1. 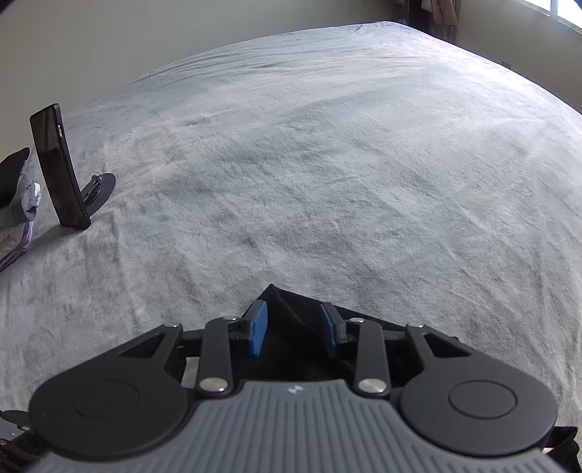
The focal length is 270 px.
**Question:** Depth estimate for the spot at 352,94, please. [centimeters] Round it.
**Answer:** 41

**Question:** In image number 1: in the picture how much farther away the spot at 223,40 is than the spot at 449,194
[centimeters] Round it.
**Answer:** 102

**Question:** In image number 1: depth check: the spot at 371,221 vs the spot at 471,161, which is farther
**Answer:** spot at 471,161

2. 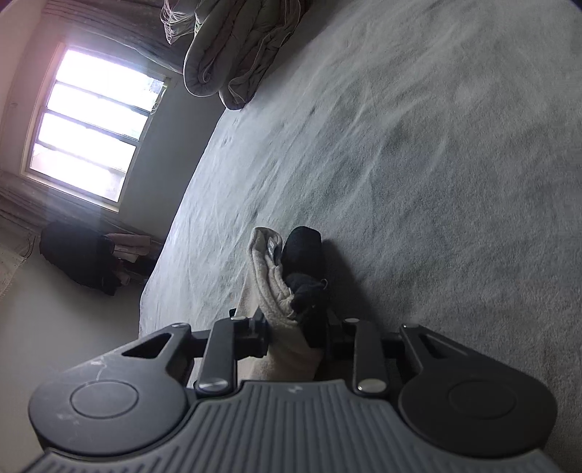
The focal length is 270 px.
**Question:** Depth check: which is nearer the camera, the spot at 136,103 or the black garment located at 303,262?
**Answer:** black garment located at 303,262

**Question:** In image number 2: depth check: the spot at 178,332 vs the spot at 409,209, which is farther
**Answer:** spot at 409,209

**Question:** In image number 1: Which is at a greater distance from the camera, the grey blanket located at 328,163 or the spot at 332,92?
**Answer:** spot at 332,92

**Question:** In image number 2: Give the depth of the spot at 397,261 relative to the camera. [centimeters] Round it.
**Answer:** 16

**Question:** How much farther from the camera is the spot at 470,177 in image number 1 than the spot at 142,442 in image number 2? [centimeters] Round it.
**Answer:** 23

